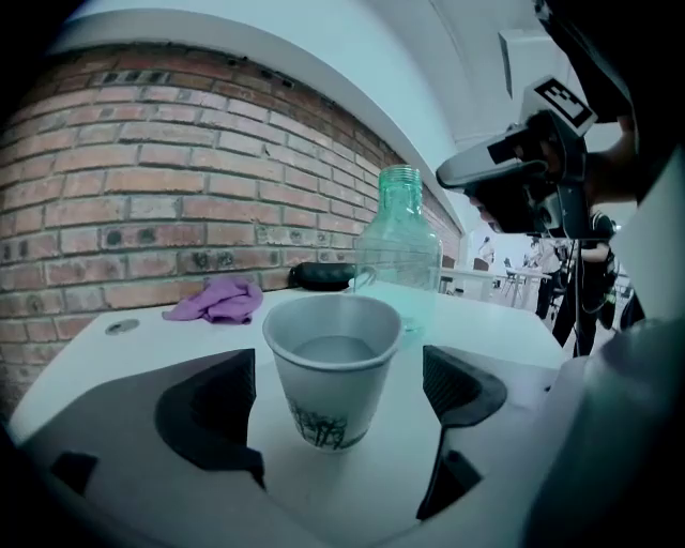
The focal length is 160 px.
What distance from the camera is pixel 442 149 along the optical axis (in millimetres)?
1193

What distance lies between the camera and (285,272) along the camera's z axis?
435mm

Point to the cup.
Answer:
(334, 369)

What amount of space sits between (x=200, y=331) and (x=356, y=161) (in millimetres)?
730

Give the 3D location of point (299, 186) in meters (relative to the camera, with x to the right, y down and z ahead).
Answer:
(-0.126, -0.251, 0.430)

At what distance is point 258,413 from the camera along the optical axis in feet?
0.292

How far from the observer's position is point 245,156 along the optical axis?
31.1cm

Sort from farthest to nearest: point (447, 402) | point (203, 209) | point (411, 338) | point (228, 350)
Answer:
point (203, 209)
point (411, 338)
point (228, 350)
point (447, 402)

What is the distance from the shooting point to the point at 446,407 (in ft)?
0.216

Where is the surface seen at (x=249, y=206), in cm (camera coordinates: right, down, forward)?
(-22.4, -16.2, 34.4)

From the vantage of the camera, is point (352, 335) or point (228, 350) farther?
point (228, 350)

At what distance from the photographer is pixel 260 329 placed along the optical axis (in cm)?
21.6

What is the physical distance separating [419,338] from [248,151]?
1.744 feet

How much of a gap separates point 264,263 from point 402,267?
0.339m

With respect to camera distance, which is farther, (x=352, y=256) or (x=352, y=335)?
(x=352, y=256)

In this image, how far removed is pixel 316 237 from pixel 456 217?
2394 mm

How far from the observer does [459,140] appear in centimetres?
189.7

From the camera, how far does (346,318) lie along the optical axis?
0.376ft

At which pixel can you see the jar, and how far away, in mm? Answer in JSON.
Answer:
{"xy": [398, 241], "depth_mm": 189}
